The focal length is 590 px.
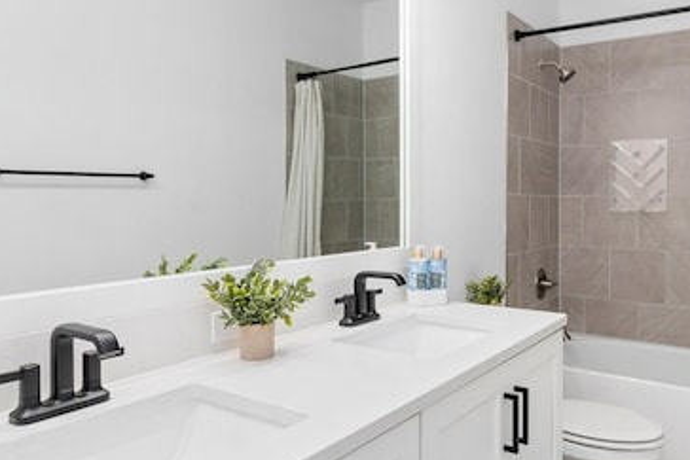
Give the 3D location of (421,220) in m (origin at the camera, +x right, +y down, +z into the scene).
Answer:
(0.27, -0.04, 2.06)

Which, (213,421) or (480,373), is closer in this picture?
(213,421)

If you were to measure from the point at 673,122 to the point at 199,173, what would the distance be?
2612mm

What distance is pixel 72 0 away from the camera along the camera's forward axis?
3.61 ft

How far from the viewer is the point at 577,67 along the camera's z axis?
321cm

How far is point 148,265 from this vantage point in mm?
1237

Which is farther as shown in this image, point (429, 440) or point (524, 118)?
point (524, 118)

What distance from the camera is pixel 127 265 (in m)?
1.20

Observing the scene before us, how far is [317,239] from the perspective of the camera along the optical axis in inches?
66.1

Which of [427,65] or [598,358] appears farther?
[598,358]

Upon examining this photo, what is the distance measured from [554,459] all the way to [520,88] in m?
1.73

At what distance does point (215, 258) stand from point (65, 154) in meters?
0.40

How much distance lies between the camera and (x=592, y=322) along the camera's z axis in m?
3.24

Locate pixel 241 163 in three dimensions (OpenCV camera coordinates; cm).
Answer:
(-25, -17, 146)

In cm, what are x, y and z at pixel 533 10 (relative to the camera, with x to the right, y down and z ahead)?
(96, -112, 292)

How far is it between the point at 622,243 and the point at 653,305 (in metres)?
0.36

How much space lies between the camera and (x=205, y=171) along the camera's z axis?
1.38m

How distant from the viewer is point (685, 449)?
2.45 metres

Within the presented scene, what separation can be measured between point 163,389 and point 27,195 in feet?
1.36

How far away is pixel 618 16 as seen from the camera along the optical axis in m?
3.09

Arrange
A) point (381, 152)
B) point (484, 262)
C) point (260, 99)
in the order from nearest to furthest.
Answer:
point (260, 99) → point (381, 152) → point (484, 262)

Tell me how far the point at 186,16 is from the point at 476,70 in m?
1.40

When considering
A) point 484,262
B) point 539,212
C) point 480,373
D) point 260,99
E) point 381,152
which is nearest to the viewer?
point 480,373
